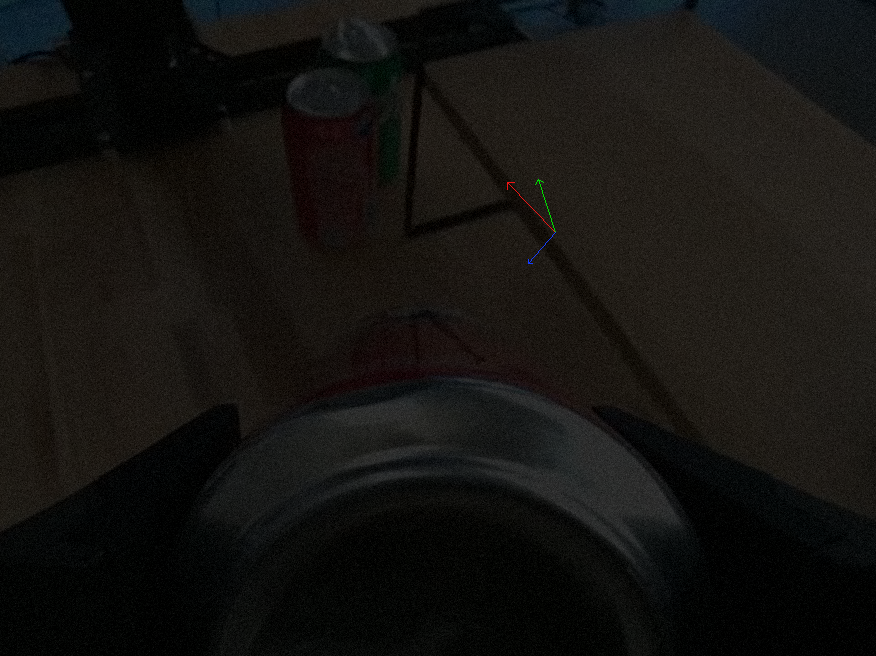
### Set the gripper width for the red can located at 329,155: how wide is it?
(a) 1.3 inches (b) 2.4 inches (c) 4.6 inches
(b) 2.4 inches

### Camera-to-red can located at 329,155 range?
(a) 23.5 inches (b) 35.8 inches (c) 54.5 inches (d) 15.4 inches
(d) 15.4 inches

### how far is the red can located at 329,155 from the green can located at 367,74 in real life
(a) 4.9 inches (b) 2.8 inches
(b) 2.8 inches

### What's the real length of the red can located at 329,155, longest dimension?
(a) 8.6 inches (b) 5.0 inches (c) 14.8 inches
(b) 5.0 inches

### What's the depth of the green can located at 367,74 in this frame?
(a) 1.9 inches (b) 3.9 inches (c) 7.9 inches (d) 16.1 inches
(d) 16.1 inches

